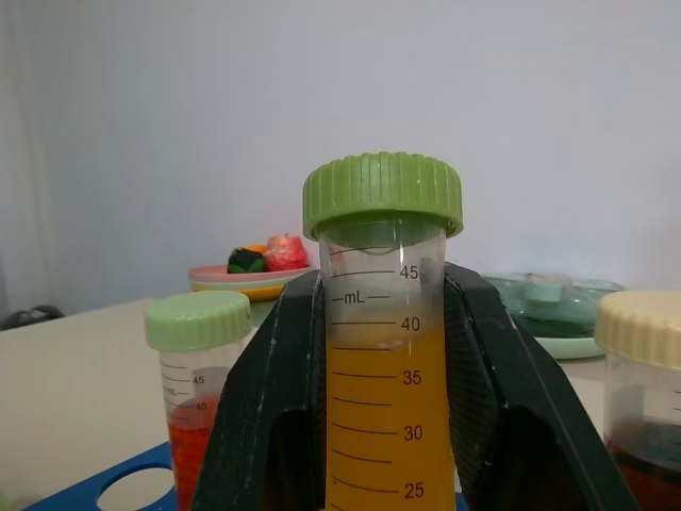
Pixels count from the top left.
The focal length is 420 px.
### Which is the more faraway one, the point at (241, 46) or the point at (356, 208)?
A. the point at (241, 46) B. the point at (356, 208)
A.

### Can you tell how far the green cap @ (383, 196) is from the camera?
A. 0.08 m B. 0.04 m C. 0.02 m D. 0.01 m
A.

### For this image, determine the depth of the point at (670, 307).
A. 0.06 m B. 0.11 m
B.

